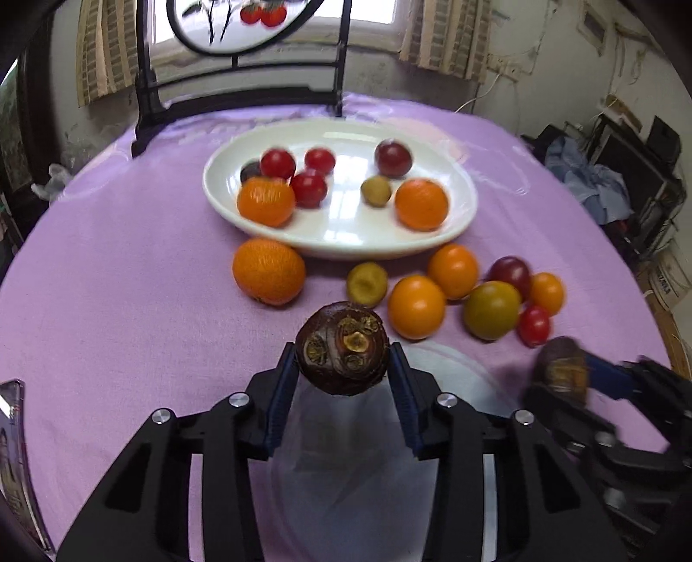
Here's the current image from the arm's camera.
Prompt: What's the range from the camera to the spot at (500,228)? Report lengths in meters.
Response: 0.242

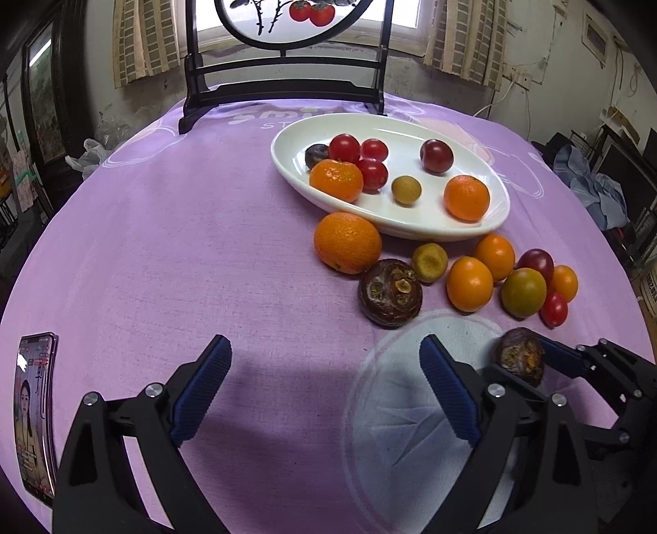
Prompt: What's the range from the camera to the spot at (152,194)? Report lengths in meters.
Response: 0.219

